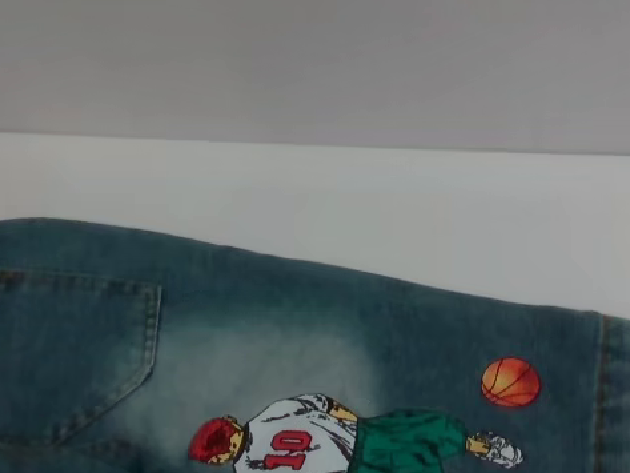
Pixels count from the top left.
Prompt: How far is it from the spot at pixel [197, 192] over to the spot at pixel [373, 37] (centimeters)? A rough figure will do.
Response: 17 centimeters.

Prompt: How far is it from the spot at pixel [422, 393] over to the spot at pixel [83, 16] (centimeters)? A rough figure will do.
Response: 32 centimeters.

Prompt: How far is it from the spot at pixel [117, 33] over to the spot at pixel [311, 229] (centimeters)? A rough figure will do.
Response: 18 centimeters.

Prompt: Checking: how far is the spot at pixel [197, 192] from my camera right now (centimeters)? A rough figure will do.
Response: 56 centimeters.

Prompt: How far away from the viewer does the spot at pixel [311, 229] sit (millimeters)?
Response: 504 millimeters.

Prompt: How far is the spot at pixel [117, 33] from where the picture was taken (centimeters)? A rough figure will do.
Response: 53 centimeters.

